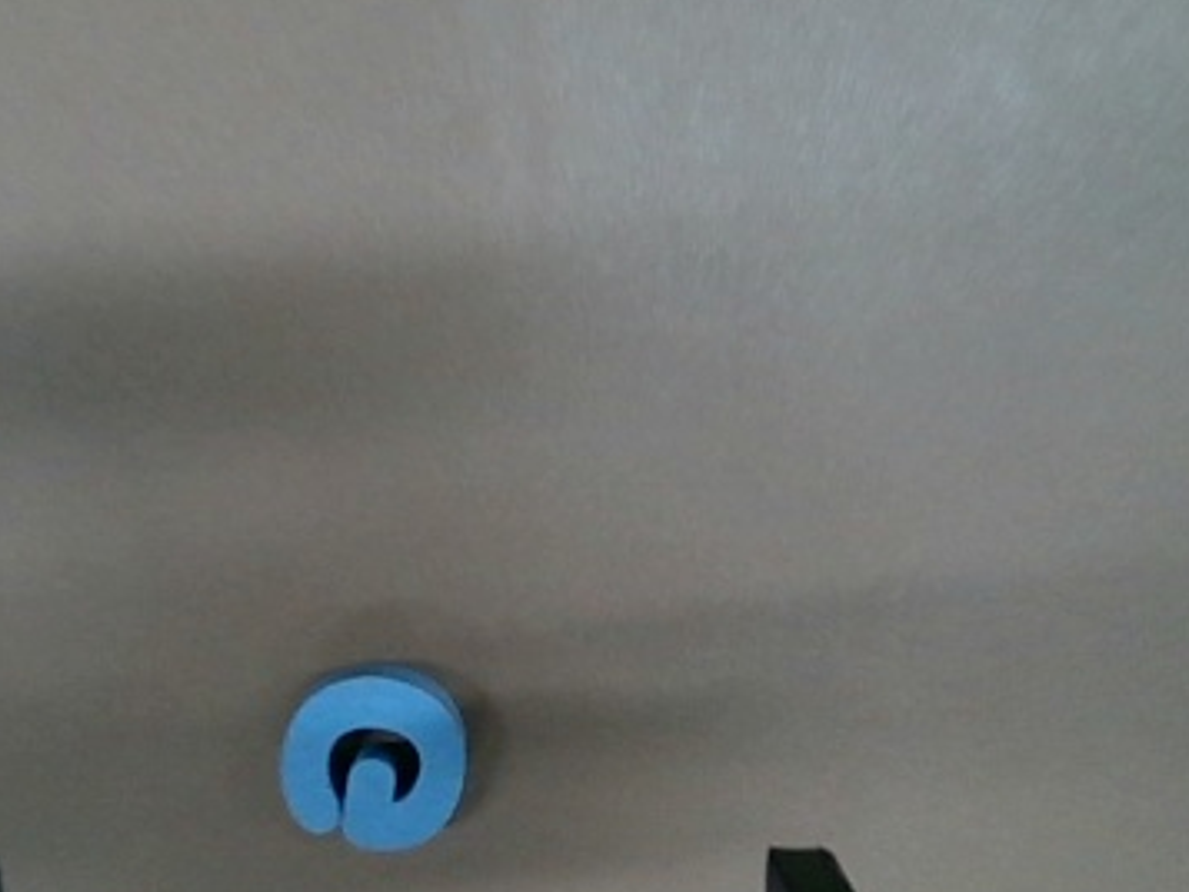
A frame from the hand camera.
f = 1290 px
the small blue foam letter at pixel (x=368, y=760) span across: 3.1 cm.
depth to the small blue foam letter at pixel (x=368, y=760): 21.5 cm.
